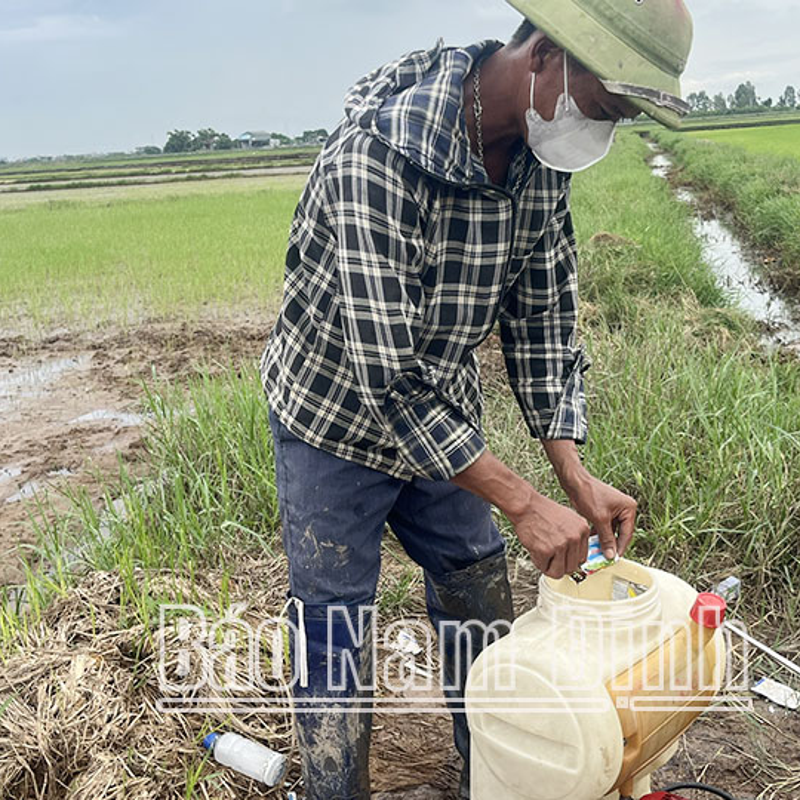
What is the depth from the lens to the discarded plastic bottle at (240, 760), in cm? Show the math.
Edges: (204, 737), (284, 775)
Physical size parallel to the image plane ≈ 17.5 cm
Size in the image = √((284 - 204)² + (775 - 737)²) = 89 px
Focal length ≈ 900 px
Depth = focal length · physical size / size in the image = 900 · 17.5 / 89 = 177.0 cm
